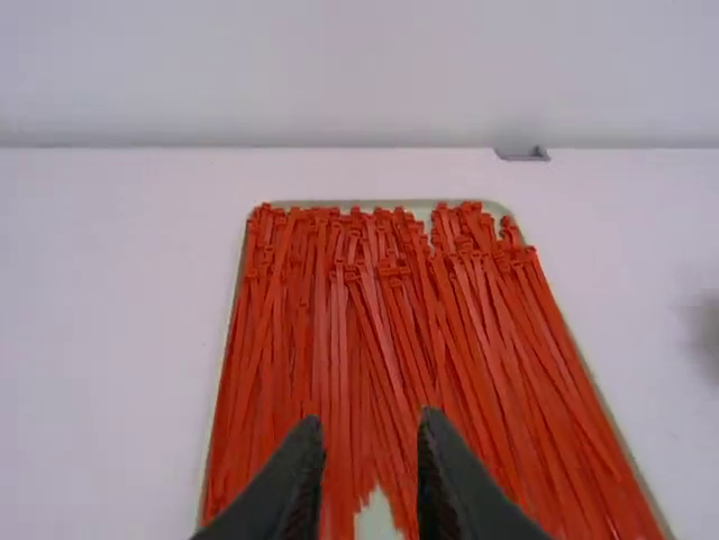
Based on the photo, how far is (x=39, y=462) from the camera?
0.852ft

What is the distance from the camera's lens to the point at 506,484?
0.259 m

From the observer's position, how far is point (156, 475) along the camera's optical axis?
0.258 m

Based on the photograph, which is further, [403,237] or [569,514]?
[403,237]

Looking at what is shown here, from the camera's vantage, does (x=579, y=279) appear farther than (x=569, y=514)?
Yes

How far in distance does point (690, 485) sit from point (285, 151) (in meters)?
0.484

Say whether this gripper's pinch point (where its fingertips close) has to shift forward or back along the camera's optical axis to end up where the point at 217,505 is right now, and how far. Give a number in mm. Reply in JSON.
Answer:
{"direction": "forward", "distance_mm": 148}

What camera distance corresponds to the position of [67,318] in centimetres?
33.4

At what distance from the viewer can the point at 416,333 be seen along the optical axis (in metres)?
0.336

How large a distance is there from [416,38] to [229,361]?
39.4 cm

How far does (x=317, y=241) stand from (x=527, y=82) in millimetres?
337

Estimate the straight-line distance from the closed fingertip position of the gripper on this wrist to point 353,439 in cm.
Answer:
19.4

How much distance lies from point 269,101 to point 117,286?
27.8 centimetres

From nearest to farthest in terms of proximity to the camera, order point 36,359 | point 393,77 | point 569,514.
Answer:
point 569,514, point 36,359, point 393,77

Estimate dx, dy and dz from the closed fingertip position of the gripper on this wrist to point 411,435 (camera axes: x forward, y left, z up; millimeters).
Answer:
(182, -26, -67)

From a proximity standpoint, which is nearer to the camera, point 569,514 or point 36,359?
point 569,514

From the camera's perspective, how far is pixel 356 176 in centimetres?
49.6

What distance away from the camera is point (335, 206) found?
1.438ft

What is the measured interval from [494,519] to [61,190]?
1.735 ft

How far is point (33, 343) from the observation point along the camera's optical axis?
31.7cm

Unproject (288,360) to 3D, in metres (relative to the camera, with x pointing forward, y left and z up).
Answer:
(0.311, 0.057, -0.061)

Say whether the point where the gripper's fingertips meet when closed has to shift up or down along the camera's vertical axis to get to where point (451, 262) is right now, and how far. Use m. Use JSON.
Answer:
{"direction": "up", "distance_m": 0.045}

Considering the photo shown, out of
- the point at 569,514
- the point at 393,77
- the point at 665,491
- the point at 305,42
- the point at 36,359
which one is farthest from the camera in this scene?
the point at 393,77

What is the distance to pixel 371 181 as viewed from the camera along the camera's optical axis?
1.609 feet

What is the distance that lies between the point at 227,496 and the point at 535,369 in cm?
22.1

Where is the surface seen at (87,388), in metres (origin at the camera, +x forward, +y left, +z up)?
(0.294, 0.191, -0.077)

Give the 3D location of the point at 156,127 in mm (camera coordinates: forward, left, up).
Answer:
(524, 256, 176)
